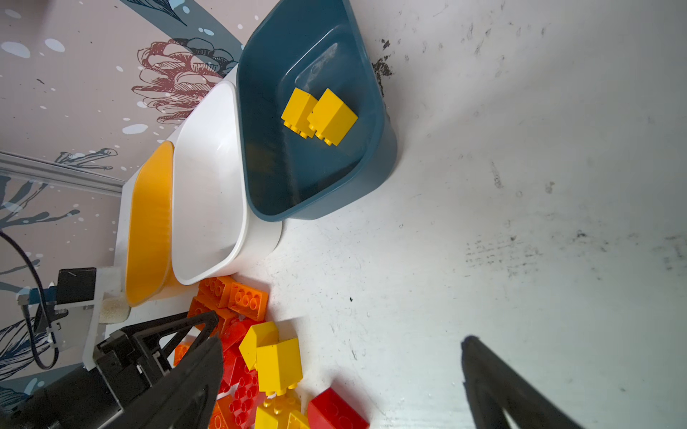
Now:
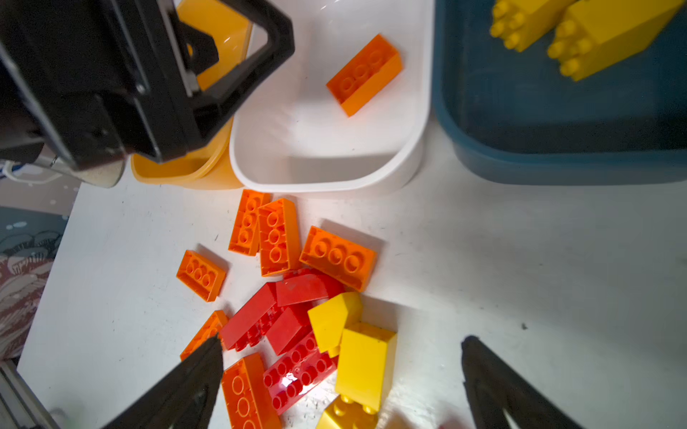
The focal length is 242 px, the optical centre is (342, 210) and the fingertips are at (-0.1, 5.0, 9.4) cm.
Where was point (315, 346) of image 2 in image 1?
[247, 368]
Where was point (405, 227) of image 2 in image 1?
[287, 265]
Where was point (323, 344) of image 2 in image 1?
[249, 364]
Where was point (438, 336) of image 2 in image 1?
[317, 328]
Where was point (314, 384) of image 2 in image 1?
[256, 395]
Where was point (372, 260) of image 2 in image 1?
[264, 297]
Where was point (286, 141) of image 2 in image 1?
[216, 239]
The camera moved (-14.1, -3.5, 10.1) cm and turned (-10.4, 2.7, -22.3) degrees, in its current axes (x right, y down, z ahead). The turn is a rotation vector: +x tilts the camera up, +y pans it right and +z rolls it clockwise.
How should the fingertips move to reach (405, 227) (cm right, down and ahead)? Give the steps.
Match in image 1: (287, 265)
Lens distortion: small
With the camera's turn undone = (287, 265) rotated by (10.4, -2.7, 22.3) degrees = (268, 195)
Disparity in x = 268 − 405 = -137 px
Pixels from centre = 268 − 342 = -74 px
Depth = (focal length × move right − pixels from centre × move ahead) / disparity = (242 × (-14.1) − (-74) × 10.1) / (-137) = (-3412.2 − (-747.4)) / (-137) = -2664.8 / (-137) = 19.5 cm
Right of the camera ≈ 5.0 cm
Down from the camera ≈ 1.2 cm
Offset = (right, down, depth) − fingertips = (5.0, 1.2, 19.5) − (-0.1, 5.0, 9.4) = (5.1, -3.8, 10.1) cm
Between the fingers? no
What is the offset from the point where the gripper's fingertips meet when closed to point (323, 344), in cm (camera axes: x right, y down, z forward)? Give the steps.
Match in image 1: (249, 364)
Lens distortion: small
With the camera's turn undone = (249, 364) rotated by (10.4, -2.7, 22.3) degrees = (203, 267)
Disparity in x = 203 − 323 = -120 px
Pixels from centre = 203 − 342 = -139 px
Depth = (focal length × move right − pixels from centre × move ahead) / disparity = (242 × (-14.1) − (-139) × 10.1) / (-120) = (-3412.2 − (-1403.9)) / (-120) = -2008.3 / (-120) = 16.7 cm
Right of the camera ≈ -1.3 cm
Down from the camera ≈ 8.6 cm
Offset = (right, down, depth) − fingertips = (-1.3, 8.6, 16.7) − (-0.1, 5.0, 9.4) = (-1.2, 3.6, 7.3) cm
Between the fingers? no
